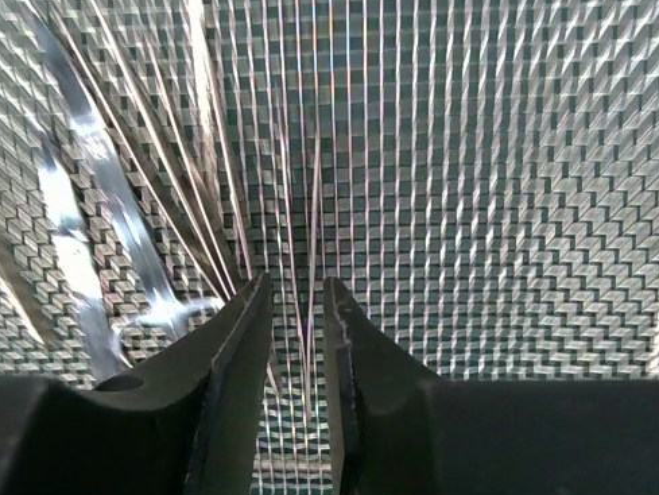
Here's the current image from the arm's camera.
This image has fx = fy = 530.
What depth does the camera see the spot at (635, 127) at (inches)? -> about 6.3in
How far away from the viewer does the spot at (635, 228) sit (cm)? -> about 17.1cm
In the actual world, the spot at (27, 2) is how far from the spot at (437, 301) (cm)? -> about 16.4cm
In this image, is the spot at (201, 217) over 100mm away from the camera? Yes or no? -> yes
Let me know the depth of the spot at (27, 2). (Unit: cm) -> about 15.7cm
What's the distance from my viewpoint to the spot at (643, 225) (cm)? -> about 17.1cm
